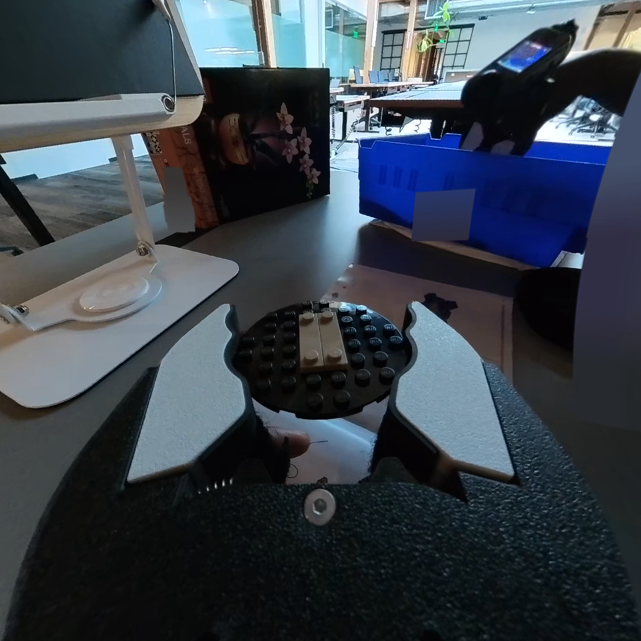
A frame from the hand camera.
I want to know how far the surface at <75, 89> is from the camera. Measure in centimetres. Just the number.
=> 18.8
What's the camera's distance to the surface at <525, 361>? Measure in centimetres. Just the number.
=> 21.5
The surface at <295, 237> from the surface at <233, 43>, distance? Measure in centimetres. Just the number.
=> 581.0
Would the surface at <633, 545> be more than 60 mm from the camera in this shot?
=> Yes
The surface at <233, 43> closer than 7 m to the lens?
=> Yes
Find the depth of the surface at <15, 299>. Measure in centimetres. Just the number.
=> 29.4
